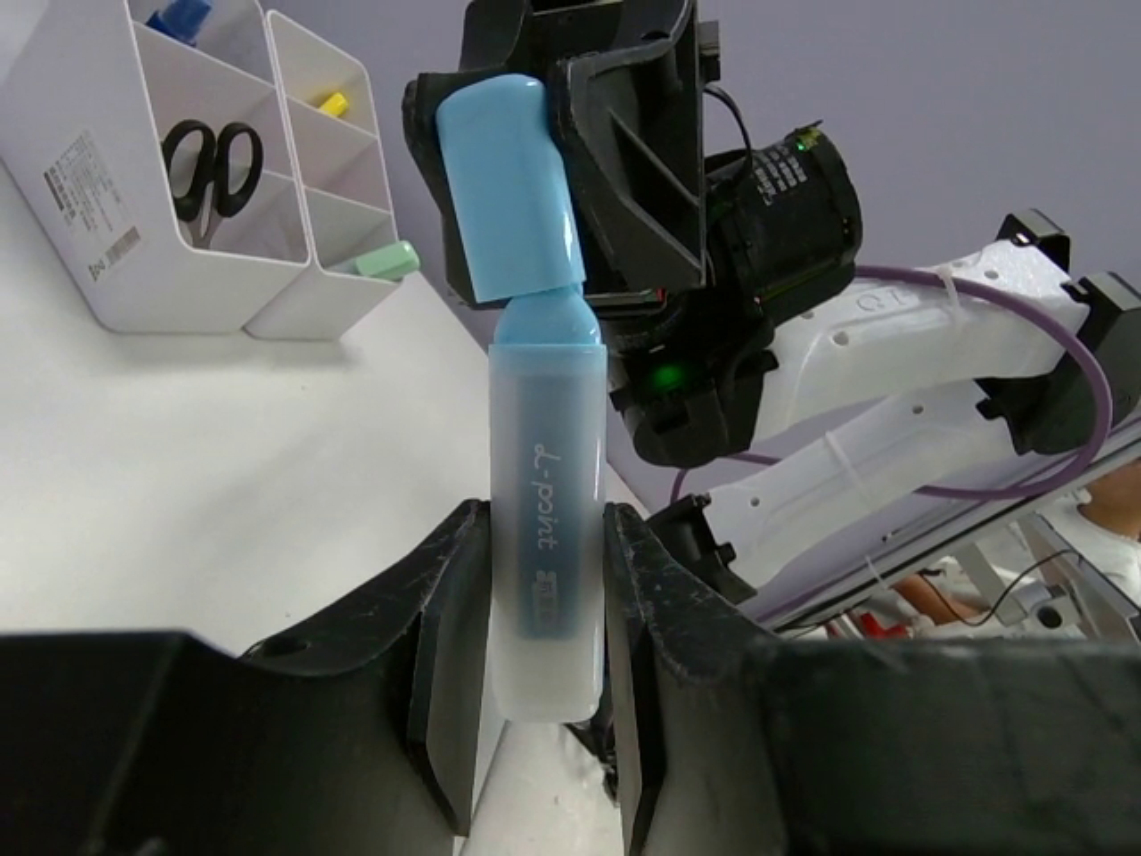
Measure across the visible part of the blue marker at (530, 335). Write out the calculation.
True size ~ 12.7 cm
Edges: (505, 75), (569, 721)
Size in pixels = sqrt((569 - 505)**2 + (721 - 75)**2) = 649 px
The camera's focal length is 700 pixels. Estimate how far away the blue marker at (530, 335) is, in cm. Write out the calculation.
Distance from the camera = focal length * true size / size in pixels = 700 * 12.7 / 649 = 13.7 cm
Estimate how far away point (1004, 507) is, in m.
0.751
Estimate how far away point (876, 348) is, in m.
0.349
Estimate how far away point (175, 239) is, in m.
0.329
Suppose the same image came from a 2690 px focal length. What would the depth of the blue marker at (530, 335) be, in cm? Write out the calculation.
Distance from the camera = focal length * true size / size in pixels = 2690 * 12.7 / 649 = 52.6 cm
